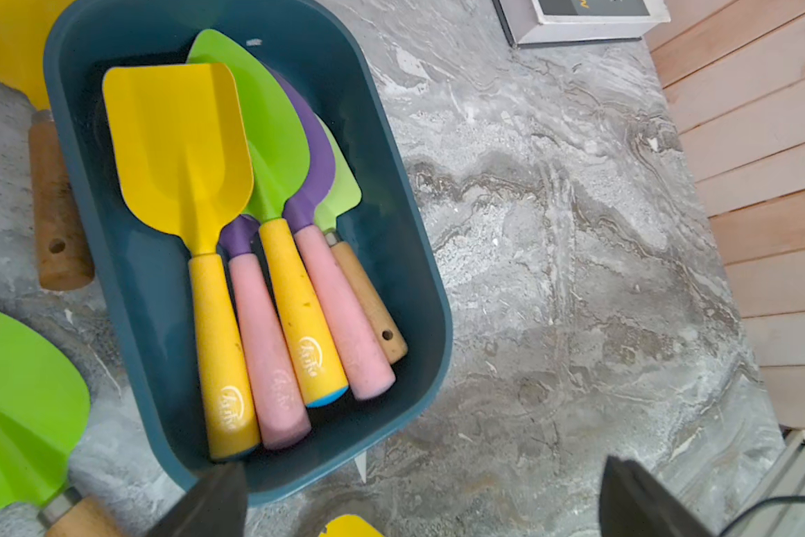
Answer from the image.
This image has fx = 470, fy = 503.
What's the left-right and up-down distance between where the gripper is pointing and the storage box at (217,5)? In millimeters, please. That's 118 millimetres to the left and 68 millimetres up.
the depth at the storage box at (217,5)? In millimeters, please. Close to 269 millimetres.
